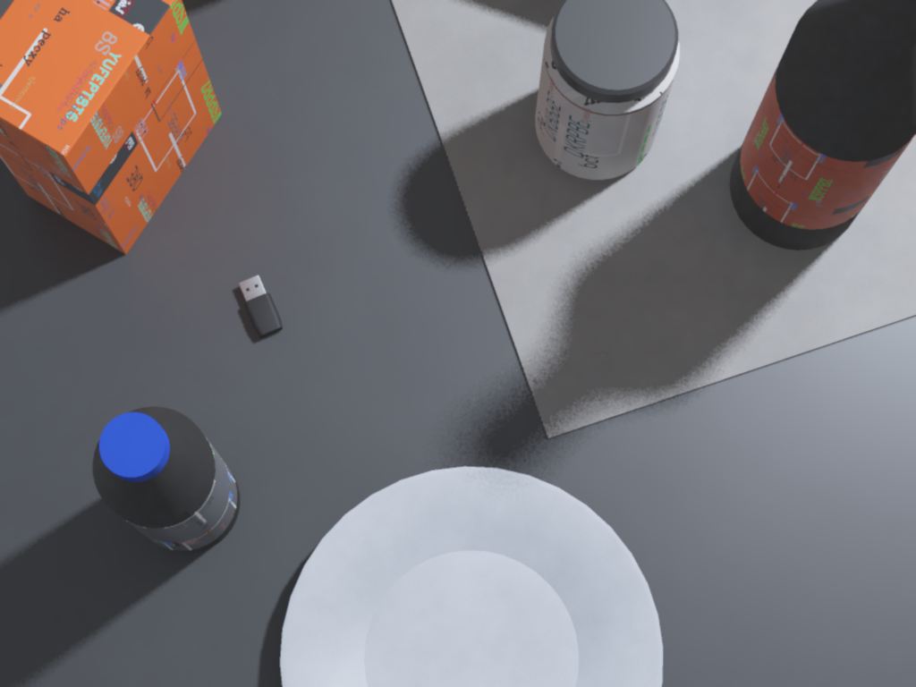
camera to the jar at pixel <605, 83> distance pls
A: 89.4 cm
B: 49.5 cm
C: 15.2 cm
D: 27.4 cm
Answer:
A: 89.4 cm
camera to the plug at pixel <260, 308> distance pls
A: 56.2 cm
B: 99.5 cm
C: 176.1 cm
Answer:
B: 99.5 cm
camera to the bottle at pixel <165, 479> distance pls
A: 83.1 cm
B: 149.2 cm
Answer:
A: 83.1 cm
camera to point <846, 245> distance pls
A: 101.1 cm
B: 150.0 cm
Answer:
A: 101.1 cm
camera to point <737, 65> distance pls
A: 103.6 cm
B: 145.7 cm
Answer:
A: 103.6 cm
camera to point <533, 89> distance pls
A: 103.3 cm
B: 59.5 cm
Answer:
A: 103.3 cm
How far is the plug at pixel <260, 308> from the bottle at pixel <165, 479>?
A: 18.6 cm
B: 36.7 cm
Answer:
A: 18.6 cm
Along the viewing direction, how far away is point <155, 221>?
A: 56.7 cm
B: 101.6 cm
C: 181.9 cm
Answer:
B: 101.6 cm
